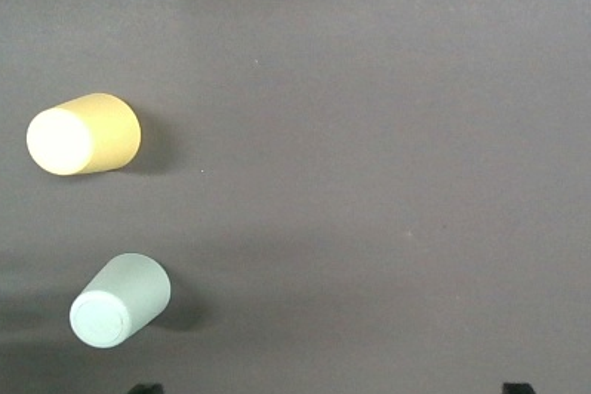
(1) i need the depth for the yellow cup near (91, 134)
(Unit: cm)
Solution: The distance between the lens and the yellow cup near (91, 134) is 48.8 cm.
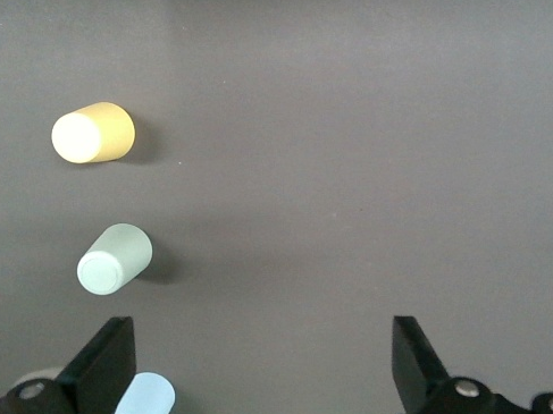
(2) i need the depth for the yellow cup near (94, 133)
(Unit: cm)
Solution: The distance between the lens and the yellow cup near (94, 133) is 49.3 cm.
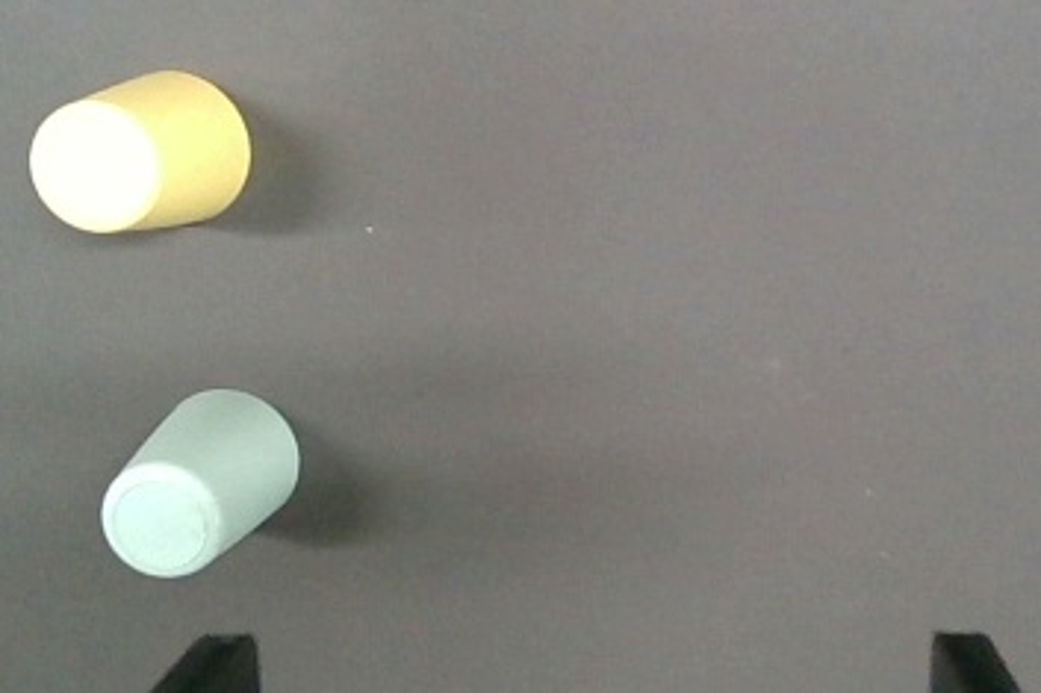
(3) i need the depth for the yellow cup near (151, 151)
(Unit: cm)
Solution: The distance between the lens and the yellow cup near (151, 151) is 48.8 cm.
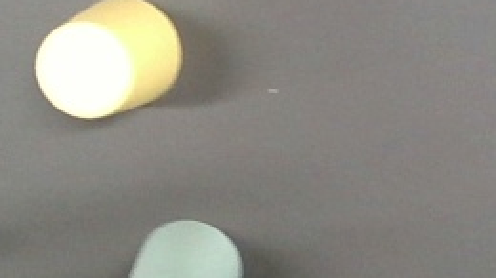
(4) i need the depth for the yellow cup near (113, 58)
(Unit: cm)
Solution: The distance between the lens and the yellow cup near (113, 58) is 42.3 cm.
